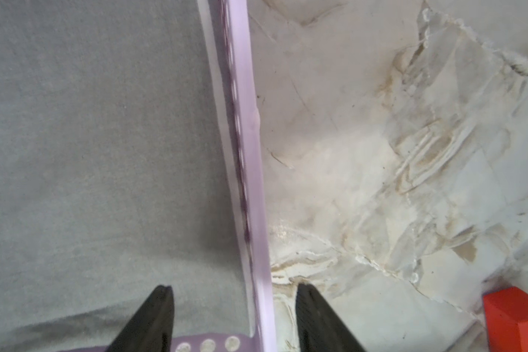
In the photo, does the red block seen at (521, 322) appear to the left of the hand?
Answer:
nope
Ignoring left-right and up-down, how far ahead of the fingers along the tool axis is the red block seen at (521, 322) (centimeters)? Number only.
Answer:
5.3
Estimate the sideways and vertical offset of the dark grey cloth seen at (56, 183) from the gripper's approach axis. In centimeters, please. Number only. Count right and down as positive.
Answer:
-8.1, -2.8
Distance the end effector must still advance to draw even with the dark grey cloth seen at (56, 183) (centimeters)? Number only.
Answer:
3.1
